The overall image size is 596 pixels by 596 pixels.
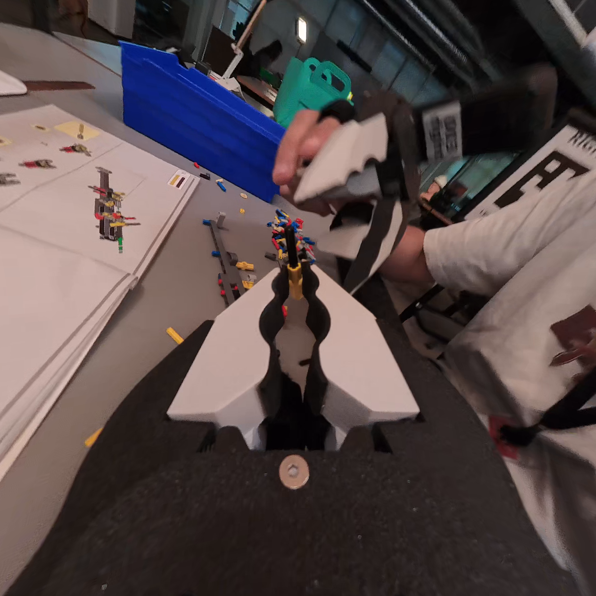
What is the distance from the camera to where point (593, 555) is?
0.261m

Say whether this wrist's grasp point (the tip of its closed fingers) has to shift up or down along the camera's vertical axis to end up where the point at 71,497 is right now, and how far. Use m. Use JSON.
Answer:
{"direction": "down", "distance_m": 0.054}

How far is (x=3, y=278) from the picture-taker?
0.513 feet

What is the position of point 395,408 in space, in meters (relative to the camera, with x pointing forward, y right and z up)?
(0.065, 0.026, -0.029)

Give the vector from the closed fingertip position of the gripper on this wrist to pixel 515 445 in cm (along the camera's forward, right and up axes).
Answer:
(18.8, 29.7, -21.6)

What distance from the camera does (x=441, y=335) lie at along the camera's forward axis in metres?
0.557

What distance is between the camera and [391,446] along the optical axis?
5.8 centimetres

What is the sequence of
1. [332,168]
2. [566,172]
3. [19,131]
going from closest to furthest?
[332,168] → [19,131] → [566,172]

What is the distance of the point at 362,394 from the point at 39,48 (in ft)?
2.515

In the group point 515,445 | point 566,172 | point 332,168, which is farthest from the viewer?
point 566,172

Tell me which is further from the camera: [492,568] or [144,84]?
[144,84]

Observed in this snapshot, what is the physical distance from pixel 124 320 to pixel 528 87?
12.10 inches

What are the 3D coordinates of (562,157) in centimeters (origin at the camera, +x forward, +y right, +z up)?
(57.9, 61.2, 32.4)

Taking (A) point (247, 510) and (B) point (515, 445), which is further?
(B) point (515, 445)

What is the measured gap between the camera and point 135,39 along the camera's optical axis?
3.872m

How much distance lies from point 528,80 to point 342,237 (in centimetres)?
14.0

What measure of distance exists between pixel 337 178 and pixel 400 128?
94 mm

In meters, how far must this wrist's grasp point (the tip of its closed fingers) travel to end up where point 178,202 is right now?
0.261

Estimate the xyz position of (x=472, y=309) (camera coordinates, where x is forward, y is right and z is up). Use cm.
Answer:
(181.6, 126.6, -8.2)

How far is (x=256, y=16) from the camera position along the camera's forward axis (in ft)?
3.605

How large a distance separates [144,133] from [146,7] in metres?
6.208

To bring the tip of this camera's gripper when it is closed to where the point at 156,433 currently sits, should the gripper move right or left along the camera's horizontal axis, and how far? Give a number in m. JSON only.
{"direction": "left", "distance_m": 0.034}

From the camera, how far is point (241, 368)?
7.6 cm

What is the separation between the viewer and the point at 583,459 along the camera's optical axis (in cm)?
27.1

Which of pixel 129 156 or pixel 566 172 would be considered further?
pixel 566 172

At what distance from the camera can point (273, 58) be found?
3576 mm

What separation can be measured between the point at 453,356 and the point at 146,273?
540mm
